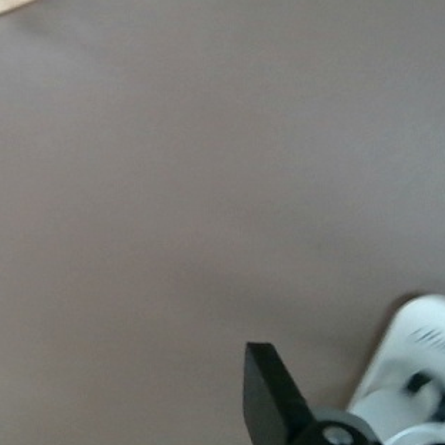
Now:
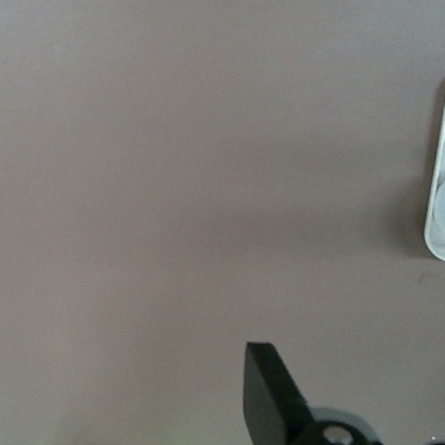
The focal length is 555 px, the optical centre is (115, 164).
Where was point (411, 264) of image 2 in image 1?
out of view
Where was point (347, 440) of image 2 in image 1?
on the gripper
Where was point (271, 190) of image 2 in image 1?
[202, 345]
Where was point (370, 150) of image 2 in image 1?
[308, 339]
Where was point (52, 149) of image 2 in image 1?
[5, 232]
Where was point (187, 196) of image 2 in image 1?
[120, 322]
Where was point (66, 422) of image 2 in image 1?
out of view
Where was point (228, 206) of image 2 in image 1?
[156, 345]
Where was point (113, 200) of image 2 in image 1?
[47, 301]
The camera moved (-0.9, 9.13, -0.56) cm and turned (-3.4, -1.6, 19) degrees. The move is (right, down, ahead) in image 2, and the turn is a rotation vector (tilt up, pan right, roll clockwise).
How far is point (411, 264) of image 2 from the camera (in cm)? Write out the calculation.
Same point in image 1: out of view, so can't triangulate
Estimated depth ≈ 64.0 cm
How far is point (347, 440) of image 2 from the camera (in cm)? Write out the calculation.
Same point in image 1: it moves with the camera, so can't triangulate
Estimated depth ≈ 10.3 cm
